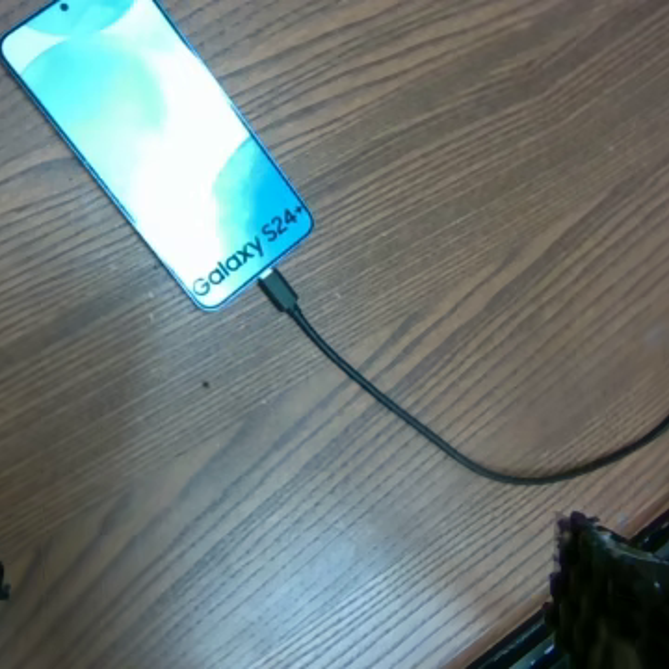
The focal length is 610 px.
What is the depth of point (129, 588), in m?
0.310
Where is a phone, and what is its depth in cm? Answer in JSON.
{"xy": [103, 62], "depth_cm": 28.2}
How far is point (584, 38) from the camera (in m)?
0.356
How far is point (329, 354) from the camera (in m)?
0.326
